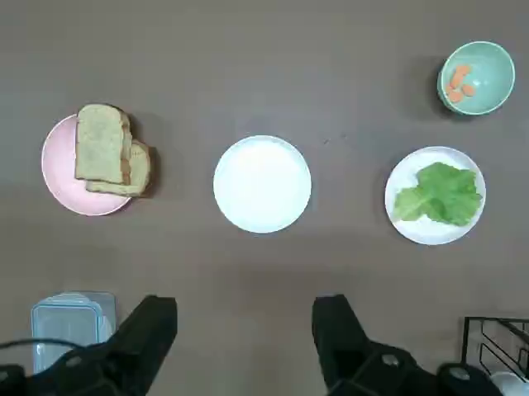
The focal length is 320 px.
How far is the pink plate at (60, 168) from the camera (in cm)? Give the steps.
True size ≈ 18.8 cm
Edge pixels: (49, 132), (103, 215)
Apparent size = √((103 − 49)² + (215 − 132)²) = 99 px
Distance from the camera = focal length × true size ÷ apparent size = 320 × 18.8 ÷ 99 = 60.8 cm
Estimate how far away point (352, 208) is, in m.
0.62
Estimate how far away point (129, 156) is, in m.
0.58
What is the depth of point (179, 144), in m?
0.62
